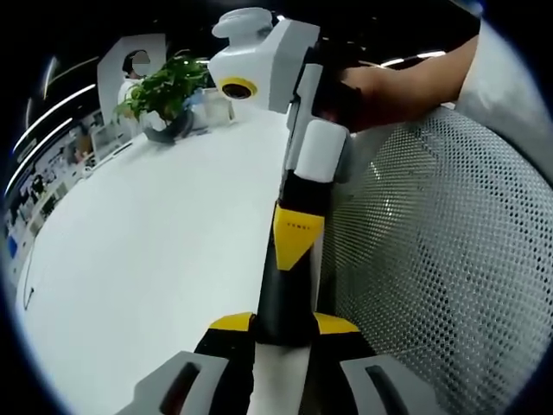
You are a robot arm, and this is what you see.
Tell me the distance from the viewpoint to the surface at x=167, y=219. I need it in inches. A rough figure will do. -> It's 8 in away.
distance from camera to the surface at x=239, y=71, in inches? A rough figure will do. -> About 3 in from the camera.
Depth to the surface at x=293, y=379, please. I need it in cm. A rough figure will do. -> 8 cm.
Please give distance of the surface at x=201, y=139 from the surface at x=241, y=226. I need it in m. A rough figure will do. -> Best guess: 0.38 m.
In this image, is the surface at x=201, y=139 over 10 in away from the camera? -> yes
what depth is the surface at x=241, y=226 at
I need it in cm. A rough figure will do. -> Approximately 19 cm.
